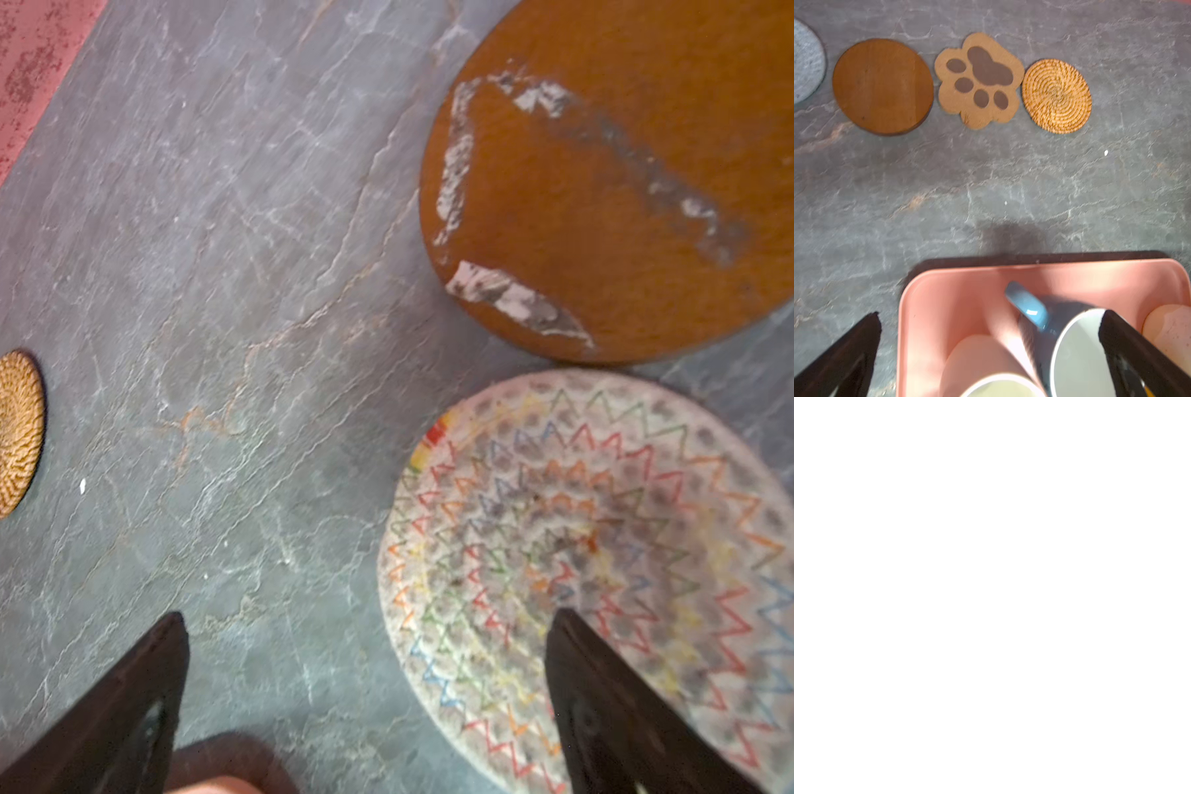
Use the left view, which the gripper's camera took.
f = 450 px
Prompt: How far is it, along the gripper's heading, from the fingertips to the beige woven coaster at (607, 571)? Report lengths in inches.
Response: ~0.8 inches

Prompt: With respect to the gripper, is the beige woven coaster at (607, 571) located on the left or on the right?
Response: right

